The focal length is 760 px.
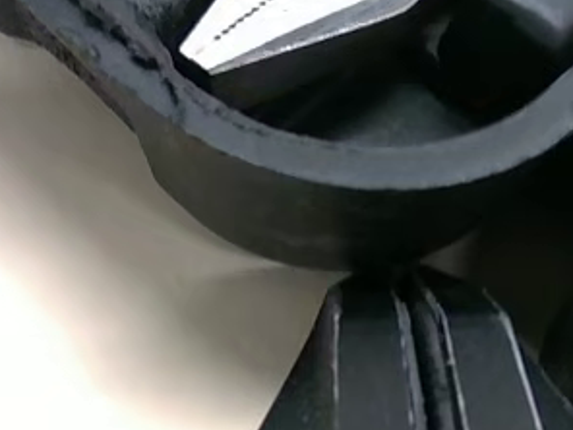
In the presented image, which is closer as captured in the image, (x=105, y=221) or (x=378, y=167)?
(x=378, y=167)

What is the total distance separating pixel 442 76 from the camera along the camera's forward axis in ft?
0.335

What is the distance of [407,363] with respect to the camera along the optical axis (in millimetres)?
70

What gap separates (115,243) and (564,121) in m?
0.060

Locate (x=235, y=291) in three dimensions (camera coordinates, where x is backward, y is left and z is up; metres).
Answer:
(-0.101, 0.007, -0.010)

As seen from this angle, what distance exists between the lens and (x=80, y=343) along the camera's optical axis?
99 millimetres

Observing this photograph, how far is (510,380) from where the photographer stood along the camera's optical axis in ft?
0.222

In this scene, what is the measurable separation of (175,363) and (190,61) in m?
0.037

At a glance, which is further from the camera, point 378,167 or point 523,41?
point 523,41

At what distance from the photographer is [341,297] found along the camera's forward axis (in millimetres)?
81

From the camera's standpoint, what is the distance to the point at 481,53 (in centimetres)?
9.7

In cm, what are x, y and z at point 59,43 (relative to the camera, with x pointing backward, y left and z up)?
(-9.1, 2.5, 1.9)

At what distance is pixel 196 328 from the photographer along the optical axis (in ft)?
0.326

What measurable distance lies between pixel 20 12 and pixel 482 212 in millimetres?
58

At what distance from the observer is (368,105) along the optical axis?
101mm

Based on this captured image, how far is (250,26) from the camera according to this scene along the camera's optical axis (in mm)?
92

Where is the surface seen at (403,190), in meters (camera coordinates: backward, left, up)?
(-0.072, -0.011, 0.002)

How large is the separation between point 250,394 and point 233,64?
40 millimetres

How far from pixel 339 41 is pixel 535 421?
0.052m

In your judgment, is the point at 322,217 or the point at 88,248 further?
the point at 88,248

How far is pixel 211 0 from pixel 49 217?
36 mm
